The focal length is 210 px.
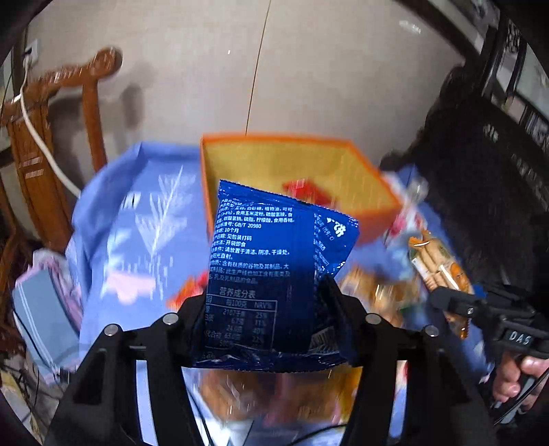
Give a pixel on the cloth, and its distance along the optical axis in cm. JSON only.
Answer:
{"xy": [137, 213], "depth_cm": 35.8}

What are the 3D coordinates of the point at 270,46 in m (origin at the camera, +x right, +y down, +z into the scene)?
(-0.002, -0.379, 0.325)

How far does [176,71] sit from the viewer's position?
33.7 cm

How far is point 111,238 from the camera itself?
0.32 meters

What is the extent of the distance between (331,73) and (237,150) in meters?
0.29

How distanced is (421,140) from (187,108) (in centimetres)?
61.5

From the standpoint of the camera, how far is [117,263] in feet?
0.94

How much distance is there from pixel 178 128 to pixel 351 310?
21.25 inches

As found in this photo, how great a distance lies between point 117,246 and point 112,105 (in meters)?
0.36

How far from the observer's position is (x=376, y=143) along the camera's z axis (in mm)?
551

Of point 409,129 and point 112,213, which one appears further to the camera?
point 409,129

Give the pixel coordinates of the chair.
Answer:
(86, 89)

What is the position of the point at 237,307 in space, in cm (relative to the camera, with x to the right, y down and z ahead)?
(-1.5, 3.6, 8.7)

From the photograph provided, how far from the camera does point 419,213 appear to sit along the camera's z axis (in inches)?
15.16

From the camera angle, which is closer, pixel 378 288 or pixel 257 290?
pixel 257 290

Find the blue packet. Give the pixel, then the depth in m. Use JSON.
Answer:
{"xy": [275, 274], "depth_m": 0.094}

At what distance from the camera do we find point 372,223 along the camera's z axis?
13.36 inches

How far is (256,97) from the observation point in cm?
42.4

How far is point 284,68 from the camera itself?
0.37 meters

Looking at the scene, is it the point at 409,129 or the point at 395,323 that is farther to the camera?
the point at 409,129
